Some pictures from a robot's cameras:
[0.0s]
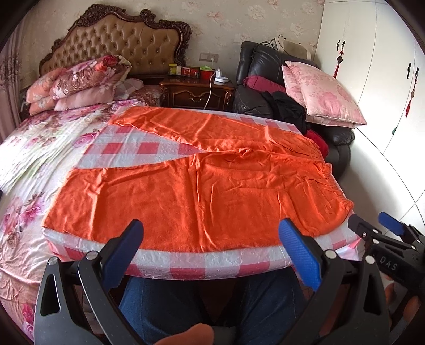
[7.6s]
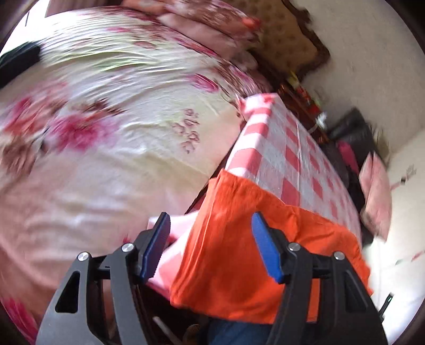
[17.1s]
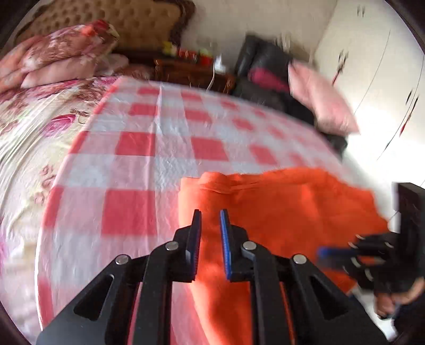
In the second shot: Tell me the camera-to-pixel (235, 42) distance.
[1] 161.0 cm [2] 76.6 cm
2

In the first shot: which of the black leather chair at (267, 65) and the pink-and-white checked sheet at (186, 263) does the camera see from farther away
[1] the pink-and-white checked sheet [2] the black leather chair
2

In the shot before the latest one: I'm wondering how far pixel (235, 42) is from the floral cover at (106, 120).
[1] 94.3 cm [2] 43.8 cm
1

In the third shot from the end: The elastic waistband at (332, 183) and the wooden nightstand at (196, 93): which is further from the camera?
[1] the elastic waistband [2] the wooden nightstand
2

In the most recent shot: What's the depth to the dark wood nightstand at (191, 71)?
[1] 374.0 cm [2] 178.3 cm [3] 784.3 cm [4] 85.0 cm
4

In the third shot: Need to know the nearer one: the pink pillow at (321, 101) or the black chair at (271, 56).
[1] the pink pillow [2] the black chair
1

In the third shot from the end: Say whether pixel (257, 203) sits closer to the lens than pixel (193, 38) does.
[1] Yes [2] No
1

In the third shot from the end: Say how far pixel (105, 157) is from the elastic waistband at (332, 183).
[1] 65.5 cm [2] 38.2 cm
1

